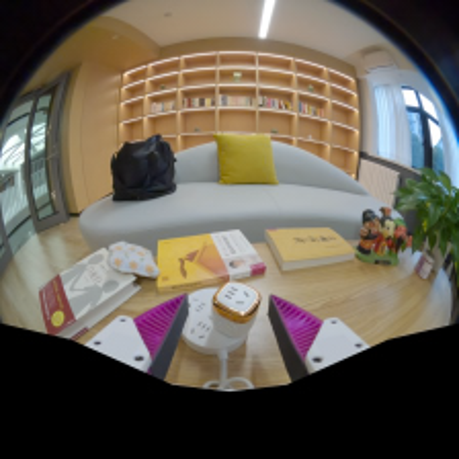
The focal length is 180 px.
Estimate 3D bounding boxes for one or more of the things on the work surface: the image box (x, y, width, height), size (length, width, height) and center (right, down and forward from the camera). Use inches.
- white power strip: [213, 281, 47, 57], [1.7, 1.5, 3.5], [0.3, 4.3, 7.5] in

